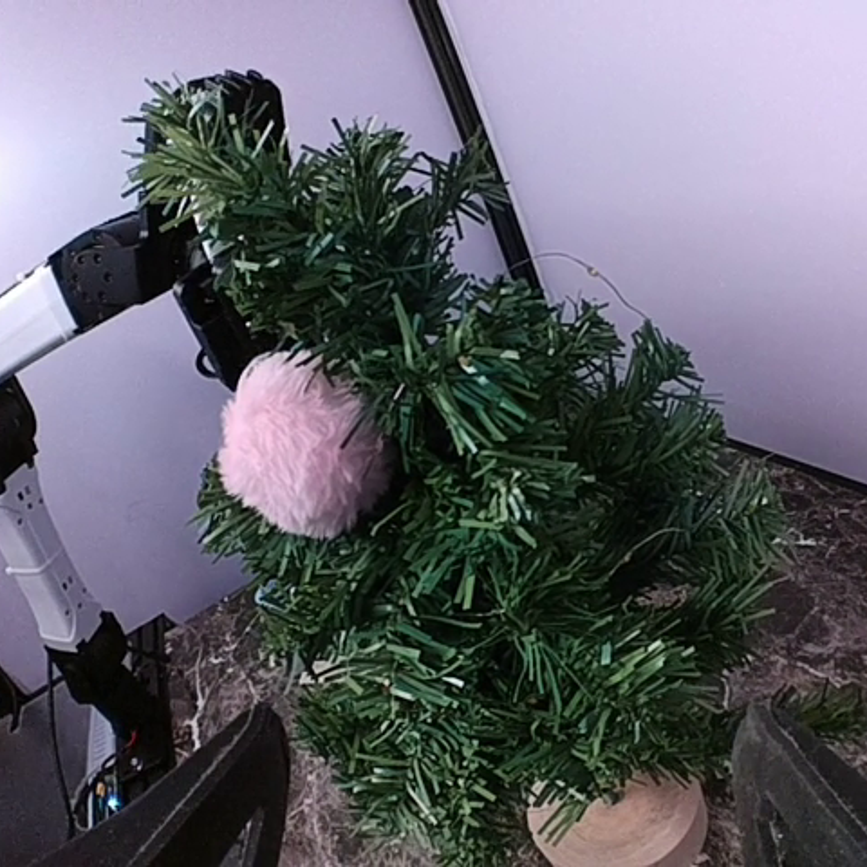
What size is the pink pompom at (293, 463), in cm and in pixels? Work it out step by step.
Real span ≈ 4.6 cm
Edge pixels: (260, 513), (346, 383)
Apparent span = √((346 − 260)² + (513 − 383)²) = 156 px
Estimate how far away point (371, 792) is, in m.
0.185
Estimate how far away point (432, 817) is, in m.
0.170
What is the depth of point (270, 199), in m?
0.151
